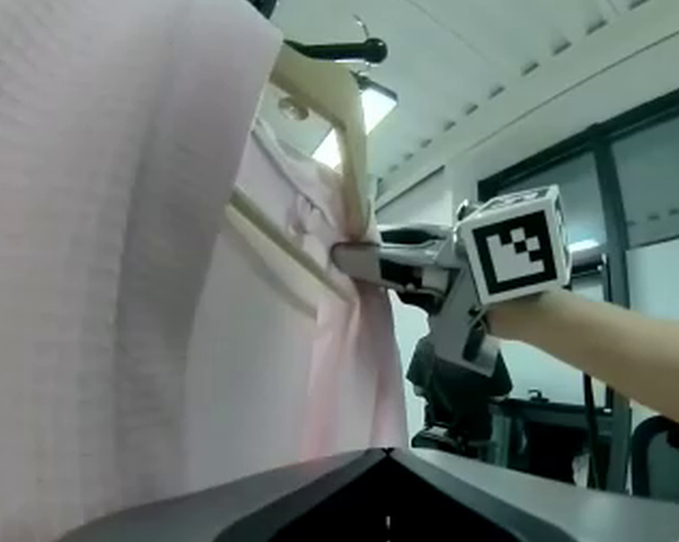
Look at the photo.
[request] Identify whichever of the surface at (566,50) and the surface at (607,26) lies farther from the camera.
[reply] The surface at (566,50)
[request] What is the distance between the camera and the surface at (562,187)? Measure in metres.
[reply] 1.79 meters
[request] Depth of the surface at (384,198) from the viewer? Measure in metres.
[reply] 3.03 meters
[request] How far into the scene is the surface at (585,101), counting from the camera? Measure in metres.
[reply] 1.43 meters
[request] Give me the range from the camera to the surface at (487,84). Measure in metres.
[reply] 1.81 meters
